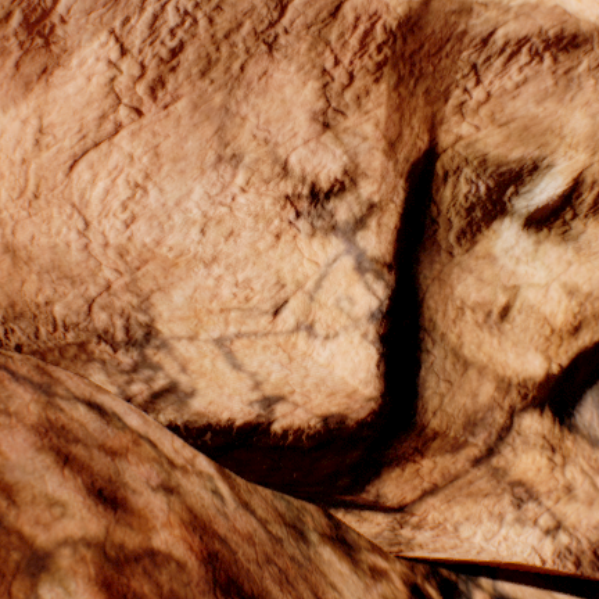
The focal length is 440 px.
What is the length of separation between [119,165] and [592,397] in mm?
3658

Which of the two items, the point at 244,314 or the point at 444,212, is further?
the point at 444,212

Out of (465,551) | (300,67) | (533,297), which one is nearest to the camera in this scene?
(300,67)

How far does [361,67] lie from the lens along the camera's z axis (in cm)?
231

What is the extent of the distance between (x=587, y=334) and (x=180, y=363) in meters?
2.87

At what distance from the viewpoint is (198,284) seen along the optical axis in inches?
93.0

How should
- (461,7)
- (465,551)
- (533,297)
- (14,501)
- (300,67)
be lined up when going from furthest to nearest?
(465,551)
(533,297)
(461,7)
(300,67)
(14,501)

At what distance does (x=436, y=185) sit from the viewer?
2.78 m

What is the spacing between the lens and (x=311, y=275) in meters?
2.45

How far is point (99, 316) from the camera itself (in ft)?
8.37

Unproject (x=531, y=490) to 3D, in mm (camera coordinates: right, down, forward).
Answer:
(1637, 1316, 3258)

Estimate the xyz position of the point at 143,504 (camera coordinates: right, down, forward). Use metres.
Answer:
(-0.81, 1.05, 2.49)

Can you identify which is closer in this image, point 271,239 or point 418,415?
point 271,239

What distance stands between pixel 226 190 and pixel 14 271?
1.25m

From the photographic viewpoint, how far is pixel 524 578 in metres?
4.34

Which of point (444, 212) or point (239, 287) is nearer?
point (239, 287)

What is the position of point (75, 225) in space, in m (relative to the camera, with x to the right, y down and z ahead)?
(-1.15, -0.39, 2.28)

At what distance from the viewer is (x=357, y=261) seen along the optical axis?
2521mm

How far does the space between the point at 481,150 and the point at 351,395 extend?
1.78 m

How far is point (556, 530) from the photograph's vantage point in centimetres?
336

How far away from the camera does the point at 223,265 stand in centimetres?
235

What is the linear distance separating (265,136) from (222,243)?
610 millimetres

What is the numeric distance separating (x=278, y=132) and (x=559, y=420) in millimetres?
2807
